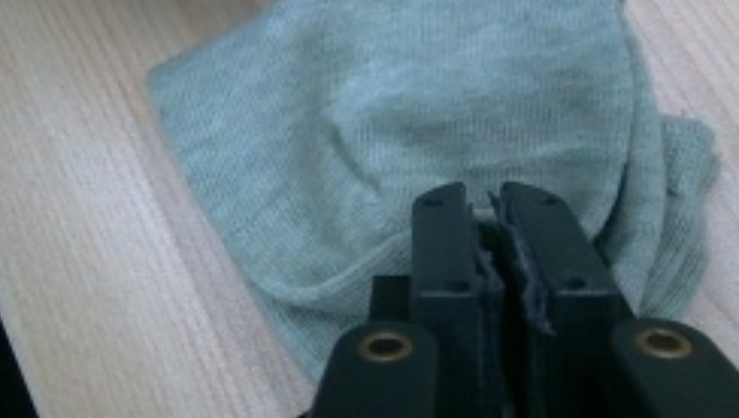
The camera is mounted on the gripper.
Operator: Estimate the camera's range to the sock @ [437, 89]. I need it in cm. Answer in JSON.
Robot: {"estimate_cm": 10.4}
Operator: Give the depth of pixel [28, 149] relative to the camera. I need it in cm. Answer in JSON.
Robot: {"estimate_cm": 14.0}
Operator: How far does the camera sit from pixel [649, 128] in cm? Answer in JSON.
Robot: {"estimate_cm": 10.2}
